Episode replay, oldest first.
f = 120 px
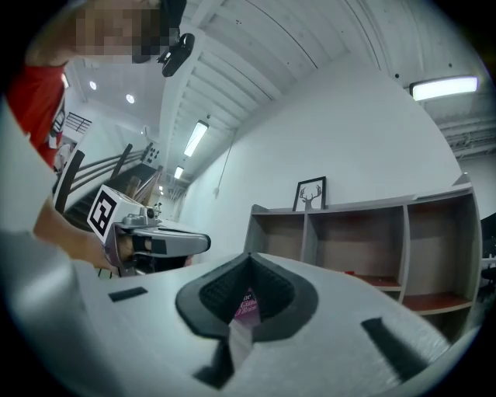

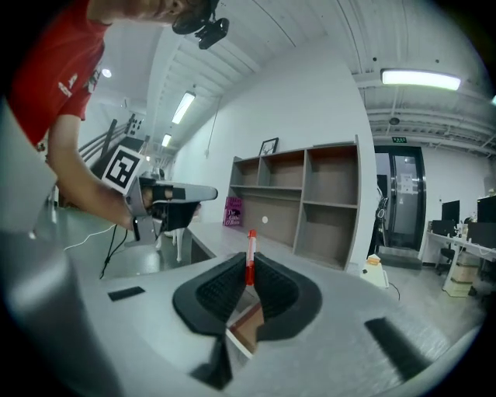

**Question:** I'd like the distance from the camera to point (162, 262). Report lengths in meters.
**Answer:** About 0.87 meters.

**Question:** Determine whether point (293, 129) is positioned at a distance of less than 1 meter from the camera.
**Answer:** Yes.

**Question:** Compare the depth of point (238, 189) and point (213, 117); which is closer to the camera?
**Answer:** Point (238, 189).

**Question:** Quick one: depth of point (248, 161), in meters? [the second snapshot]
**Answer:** About 0.89 meters.

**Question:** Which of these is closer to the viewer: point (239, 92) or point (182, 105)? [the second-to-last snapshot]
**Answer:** Point (239, 92).

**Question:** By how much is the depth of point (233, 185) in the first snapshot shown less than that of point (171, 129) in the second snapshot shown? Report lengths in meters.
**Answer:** 1.72 meters.

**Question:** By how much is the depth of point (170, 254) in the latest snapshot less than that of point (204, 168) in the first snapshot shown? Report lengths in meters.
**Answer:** 1.84 meters.

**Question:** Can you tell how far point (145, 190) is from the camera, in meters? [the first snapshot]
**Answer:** About 2.38 meters.

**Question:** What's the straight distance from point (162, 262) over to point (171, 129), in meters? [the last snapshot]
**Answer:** About 3.85 meters.

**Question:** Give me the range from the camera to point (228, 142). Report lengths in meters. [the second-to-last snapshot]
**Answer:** About 2.05 meters.

